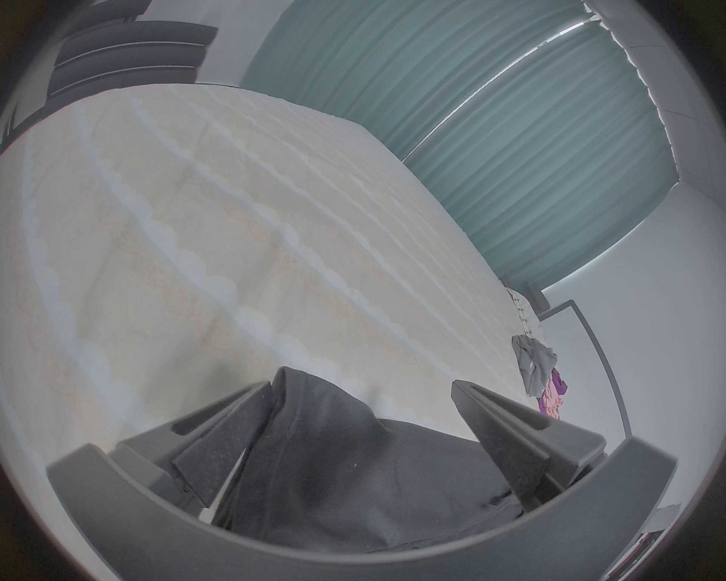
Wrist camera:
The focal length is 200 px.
Q: Find the distance between the point at <310, 286> and the camera. Tell me briefly.
A: Roughly 0.155 m from the viewpoint.
Q: Please verify whether the lens is less than 0.37 m from the point at <347, 342>. (Y/N)
A: Y
Q: How far off is the point at <478, 338> from whoever took this picture? Tell me briefly.
A: The camera is 0.354 m from the point at <478, 338>.
